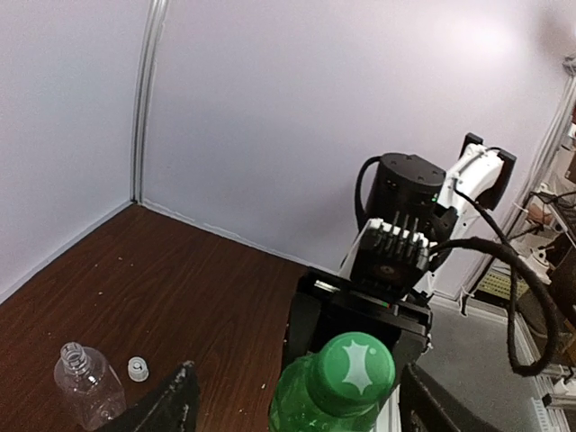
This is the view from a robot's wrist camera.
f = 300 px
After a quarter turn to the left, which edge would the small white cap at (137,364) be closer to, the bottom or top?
bottom

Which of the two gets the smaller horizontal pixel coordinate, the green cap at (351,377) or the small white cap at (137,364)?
the small white cap

